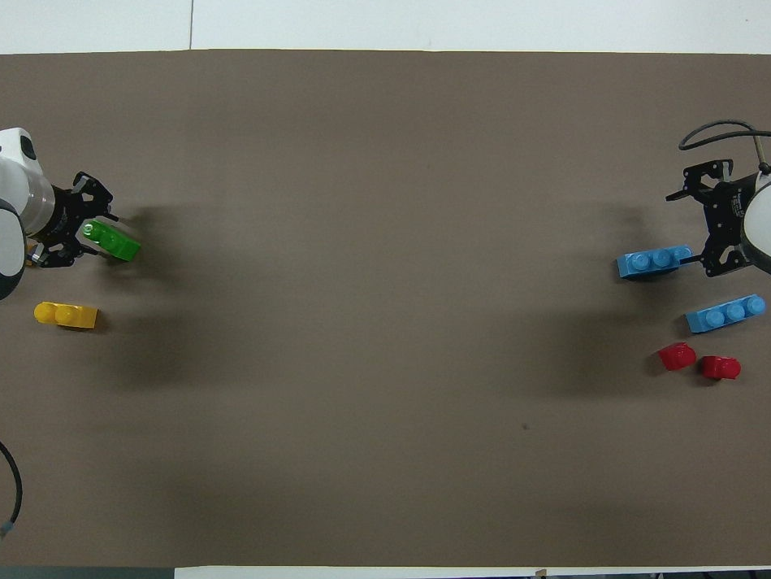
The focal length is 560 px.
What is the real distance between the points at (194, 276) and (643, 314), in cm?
69.1
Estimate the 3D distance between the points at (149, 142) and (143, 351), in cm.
32.9
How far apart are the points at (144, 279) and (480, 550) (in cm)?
64.8
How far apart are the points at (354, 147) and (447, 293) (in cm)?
27.5
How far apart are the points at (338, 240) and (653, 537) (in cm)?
64.4
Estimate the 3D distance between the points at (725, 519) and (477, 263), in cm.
52.5
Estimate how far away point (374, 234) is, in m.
0.87
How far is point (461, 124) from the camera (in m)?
0.89
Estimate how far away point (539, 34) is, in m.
0.91
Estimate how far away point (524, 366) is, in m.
0.84
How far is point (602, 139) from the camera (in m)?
0.89
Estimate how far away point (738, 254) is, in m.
0.71
